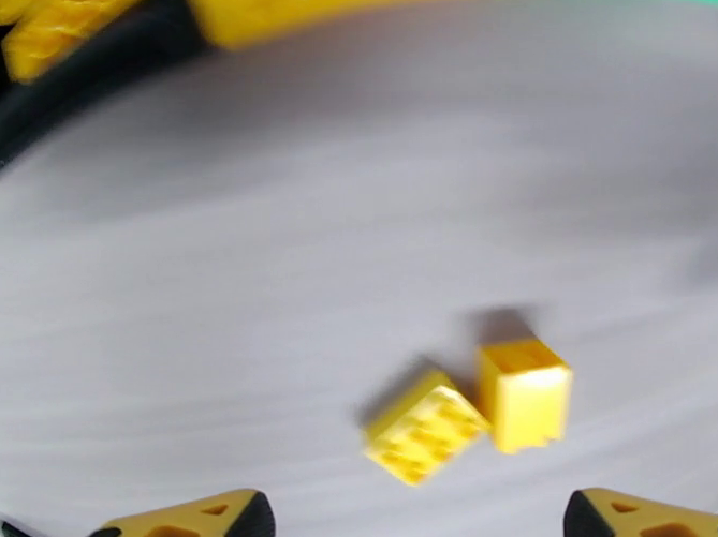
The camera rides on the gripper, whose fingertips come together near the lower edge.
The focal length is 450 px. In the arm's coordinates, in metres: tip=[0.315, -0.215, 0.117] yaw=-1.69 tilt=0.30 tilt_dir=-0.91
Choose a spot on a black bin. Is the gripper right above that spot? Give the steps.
Black bin: at (69, 84)
Going straight down, the gripper lands at: (352, 352)
Error right in the image ≈ -0.104 m
Error up in the image ≈ 0.114 m
Image right, in the arm's axes = (cos(yaw), sin(yaw)) = (cos(-1.69), sin(-1.69)) = (-0.119, -0.993)
Image up, in the arm's axes = (-sin(yaw), cos(yaw)) = (0.993, -0.119)
Move = error right · image right + error up · image up = -0.104 · (-0.119, -0.993) + 0.114 · (0.993, -0.119) = (0.126, 0.090) m
Target = tip + move = (0.315, -0.215) + (0.126, 0.090) = (0.441, -0.125) m
Distance to move = √(0.126² + 0.090²) = 0.155 m
Lined up (within 0.02 m)? 0.155 ≥ 0.02, so no
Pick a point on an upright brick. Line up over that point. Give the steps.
Upright brick: at (522, 393)
Going straight down, the gripper lands at: (352, 352)
Error right in the image ≈ 0.066 m
Error up in the image ≈ -0.012 m
Image right, in the arm's axes = (cos(yaw), sin(yaw)) = (cos(-1.69), sin(-1.69)) = (-0.119, -0.993)
Image up, in the arm's axes = (-sin(yaw), cos(yaw)) = (0.993, -0.119)
Move = error right · image right + error up · image up = 0.066 · (-0.119, -0.993) + (-0.012) · (0.993, -0.119) = (-0.020, -0.064) m
Target = tip + move = (0.315, -0.215) + (-0.020, -0.064) = (0.295, -0.279) m
Distance to move = √((-0.020)² + (-0.064)²) = 0.067 m
Lined up before moving (within 0.02 m)? 0.067 ≥ 0.02, so no
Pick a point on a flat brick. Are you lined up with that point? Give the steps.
Flat brick: at (424, 427)
Going straight down, the gripper lands at: (352, 352)
Error right in the image ≈ 0.028 m
Error up in the image ≈ -0.030 m
Image right, in the arm's axes = (cos(yaw), sin(yaw)) = (cos(-1.69), sin(-1.69)) = (-0.119, -0.993)
Image up, in the arm's axes = (-sin(yaw), cos(yaw)) = (0.993, -0.119)
Move = error right · image right + error up · image up = 0.028 · (-0.119, -0.993) + (-0.030) · (0.993, -0.119) = (-0.033, -0.024) m
Target = tip + move = (0.315, -0.215) + (-0.033, -0.024) = (0.282, -0.239) m
Distance to move = √((-0.033)² + (-0.024)²) = 0.041 m
Lined up (within 0.02 m)? 0.041 ≥ 0.02, so no
